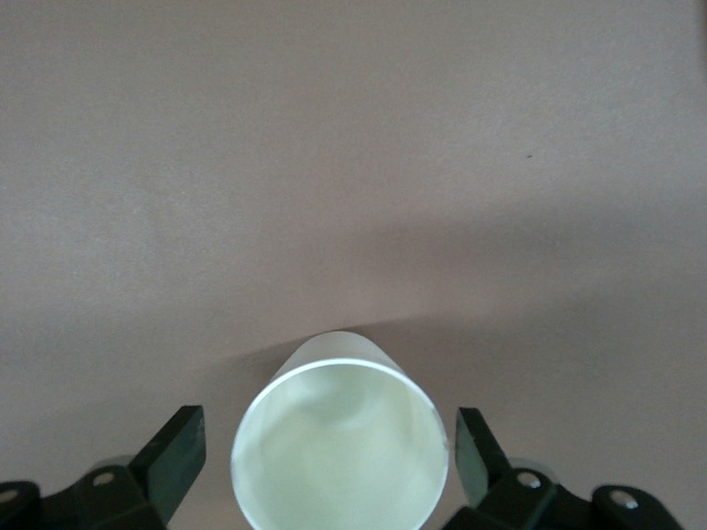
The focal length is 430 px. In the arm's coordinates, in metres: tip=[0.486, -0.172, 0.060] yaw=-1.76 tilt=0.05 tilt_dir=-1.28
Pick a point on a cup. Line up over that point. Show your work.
Cup: pixel (337, 463)
Where the gripper would land: (332, 379)
Gap right in the picture ≈ 0.001 m
Gap up in the picture ≈ -0.032 m
Picture right, in the arm's axes = (cos(yaw), sin(yaw)) = (cos(-1.76), sin(-1.76)) = (-0.188, -0.982)
Picture up, in the arm's axes = (-sin(yaw), cos(yaw)) = (0.982, -0.188)
Move = gap right × picture right + gap up × picture up = 0.001 × (-0.188, -0.982) + (-0.032) × (0.982, -0.188) = (-0.032, 0.005) m
New position = tip + move = (0.486, -0.172) + (-0.032, 0.005) = (0.454, -0.167) m
Distance to move = √((-0.032)² + 0.005²) = 0.032 m
Lined up before the move (within 0.02 m)? 0.032 ≥ 0.02, so no
